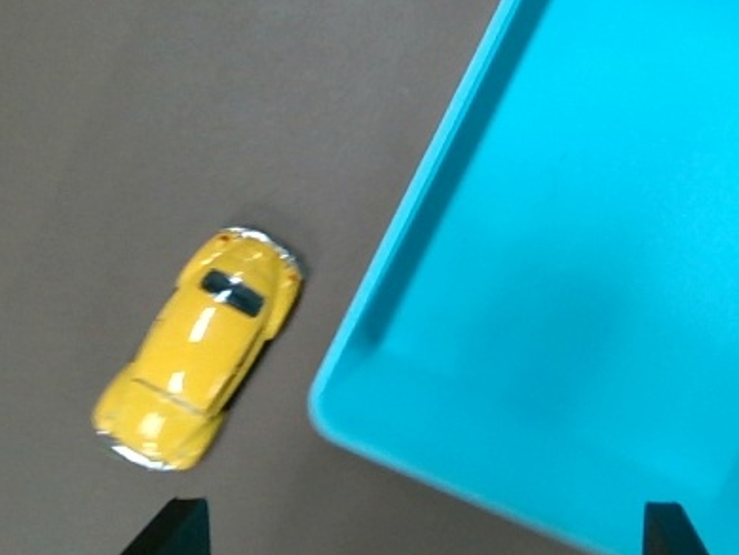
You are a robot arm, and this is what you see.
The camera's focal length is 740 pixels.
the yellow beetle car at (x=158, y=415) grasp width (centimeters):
4
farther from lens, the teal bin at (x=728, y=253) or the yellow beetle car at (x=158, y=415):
teal bin
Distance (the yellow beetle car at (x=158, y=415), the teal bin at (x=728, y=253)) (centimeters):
26
